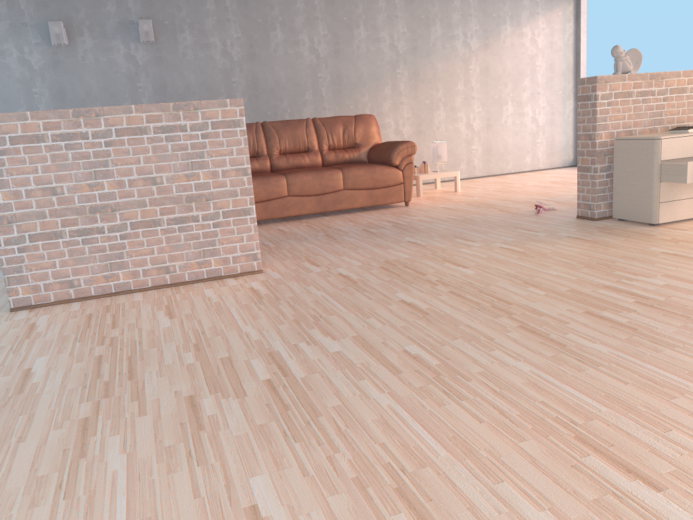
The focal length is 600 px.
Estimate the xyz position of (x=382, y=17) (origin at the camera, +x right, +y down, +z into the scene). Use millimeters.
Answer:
(449, -3011, 7449)

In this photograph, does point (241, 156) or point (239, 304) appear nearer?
point (239, 304)

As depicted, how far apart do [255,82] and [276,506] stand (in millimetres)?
6338

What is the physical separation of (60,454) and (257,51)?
6094 mm

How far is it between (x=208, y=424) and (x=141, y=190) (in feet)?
6.47

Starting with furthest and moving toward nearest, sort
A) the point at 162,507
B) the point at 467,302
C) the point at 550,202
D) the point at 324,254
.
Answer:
the point at 550,202, the point at 324,254, the point at 467,302, the point at 162,507

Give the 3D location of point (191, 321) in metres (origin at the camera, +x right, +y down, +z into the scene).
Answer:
(-0.74, 0.29, 2.87)

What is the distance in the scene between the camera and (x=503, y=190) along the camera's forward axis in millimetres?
6755

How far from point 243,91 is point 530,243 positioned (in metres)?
4.35

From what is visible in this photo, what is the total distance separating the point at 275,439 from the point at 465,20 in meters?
7.33

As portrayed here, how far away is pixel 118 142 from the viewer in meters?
3.33

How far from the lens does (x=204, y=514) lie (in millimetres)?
1394

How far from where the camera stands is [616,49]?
14.5 feet

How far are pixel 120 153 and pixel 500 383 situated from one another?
2.46 meters

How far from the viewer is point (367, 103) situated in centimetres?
758

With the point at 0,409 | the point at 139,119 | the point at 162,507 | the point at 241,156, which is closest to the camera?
the point at 162,507

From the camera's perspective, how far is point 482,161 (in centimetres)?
829

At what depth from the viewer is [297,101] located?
7.28 metres

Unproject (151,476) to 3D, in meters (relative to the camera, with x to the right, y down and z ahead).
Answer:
(-0.51, 0.57, 1.57)

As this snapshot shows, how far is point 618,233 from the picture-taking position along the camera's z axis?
405 cm

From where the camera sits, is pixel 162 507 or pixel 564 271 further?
pixel 564 271

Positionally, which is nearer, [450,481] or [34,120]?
[450,481]

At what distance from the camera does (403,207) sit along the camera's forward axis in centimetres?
608
